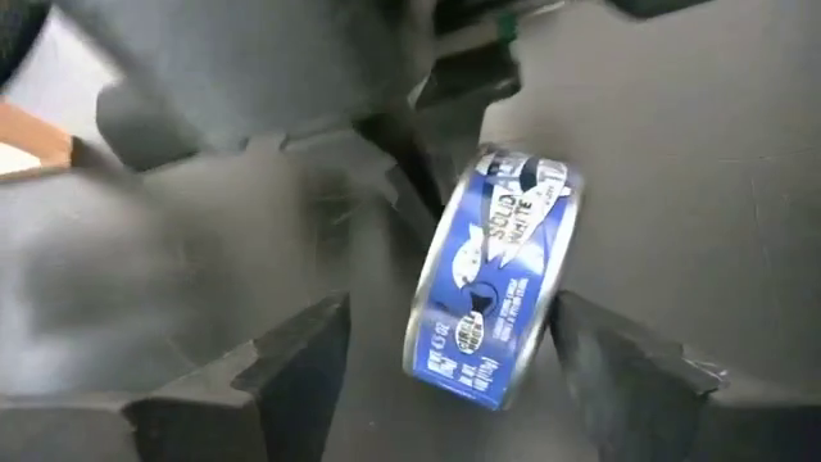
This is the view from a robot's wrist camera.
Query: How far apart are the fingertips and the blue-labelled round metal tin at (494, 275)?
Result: That's about 1.5 cm.
